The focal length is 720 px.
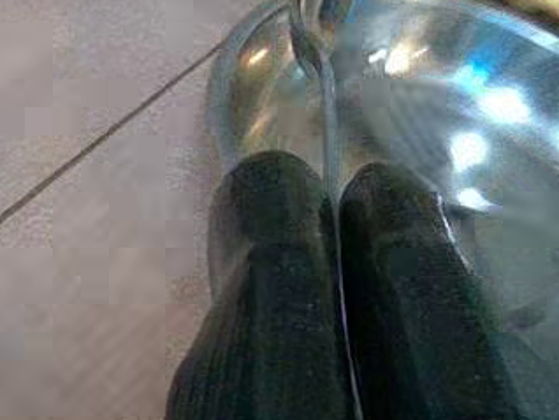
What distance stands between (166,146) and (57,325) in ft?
0.202

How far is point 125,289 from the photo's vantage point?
0.546 feet

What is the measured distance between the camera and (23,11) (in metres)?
0.217

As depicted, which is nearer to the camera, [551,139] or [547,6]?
[551,139]

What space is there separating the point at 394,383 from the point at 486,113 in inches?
7.54

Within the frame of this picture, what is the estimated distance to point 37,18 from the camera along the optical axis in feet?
0.712

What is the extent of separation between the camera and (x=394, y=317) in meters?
0.066

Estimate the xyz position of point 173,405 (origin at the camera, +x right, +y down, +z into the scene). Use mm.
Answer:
(-9, 17, 64)

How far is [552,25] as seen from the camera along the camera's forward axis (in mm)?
286

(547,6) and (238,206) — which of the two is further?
(547,6)

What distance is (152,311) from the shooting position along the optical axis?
0.165 m

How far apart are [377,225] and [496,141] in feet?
0.558

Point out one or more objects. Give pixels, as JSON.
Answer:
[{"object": "metal spoon", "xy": [326, 6]}]

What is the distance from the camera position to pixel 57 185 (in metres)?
0.179

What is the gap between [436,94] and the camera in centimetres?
23.5

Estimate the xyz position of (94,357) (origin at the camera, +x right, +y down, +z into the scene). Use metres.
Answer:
(-0.040, 0.031, 0.154)

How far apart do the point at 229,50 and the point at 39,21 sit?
0.064 meters

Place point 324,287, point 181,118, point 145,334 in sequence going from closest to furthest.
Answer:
point 324,287 < point 145,334 < point 181,118
